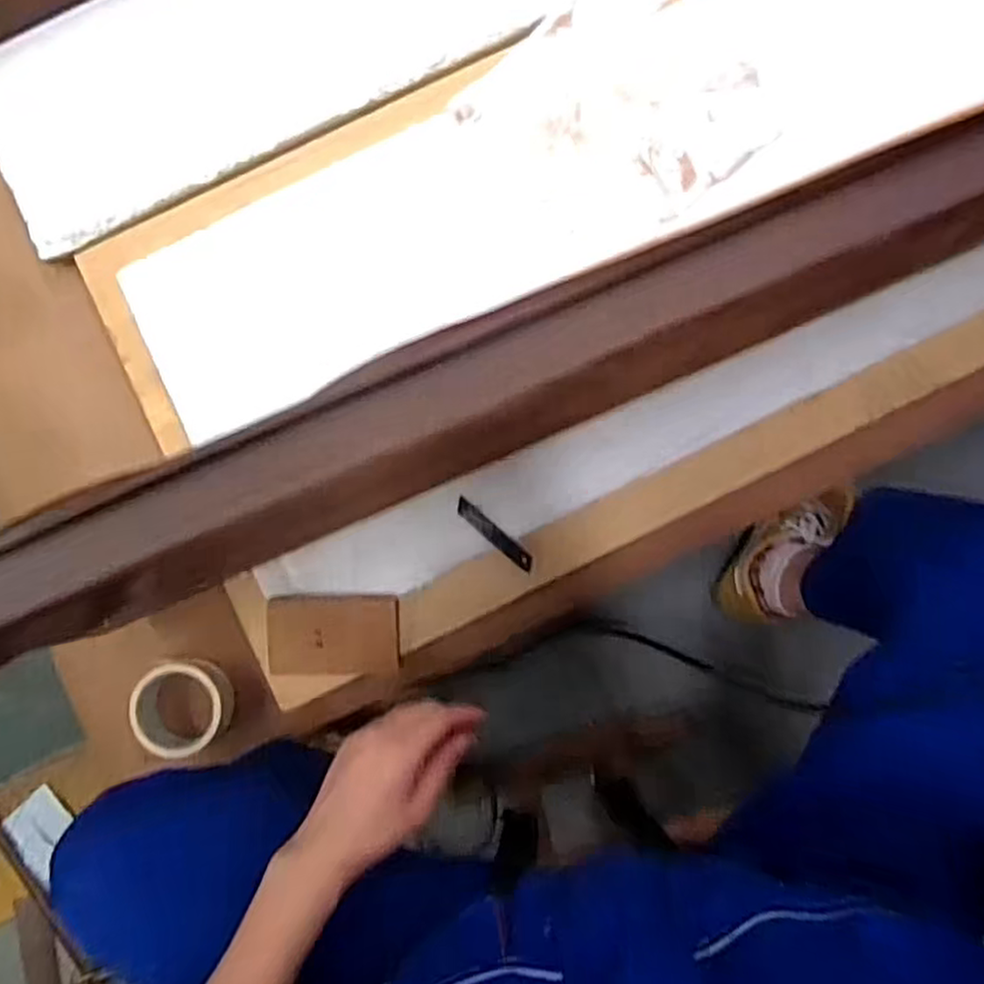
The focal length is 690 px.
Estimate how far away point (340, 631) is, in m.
0.72
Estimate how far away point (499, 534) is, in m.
0.73
